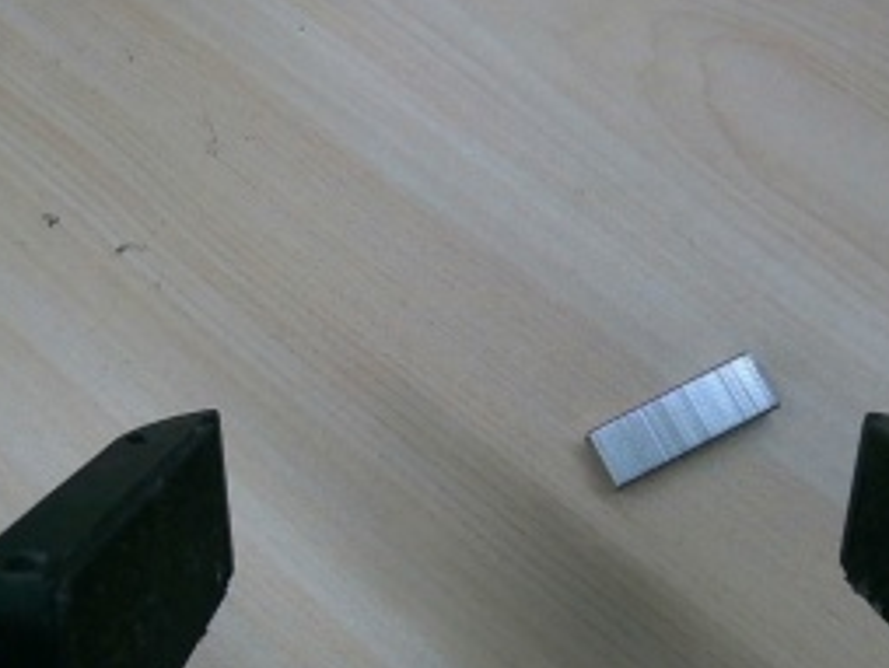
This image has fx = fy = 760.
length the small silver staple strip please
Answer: 0.035 m
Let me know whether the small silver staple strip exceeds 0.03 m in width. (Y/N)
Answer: N
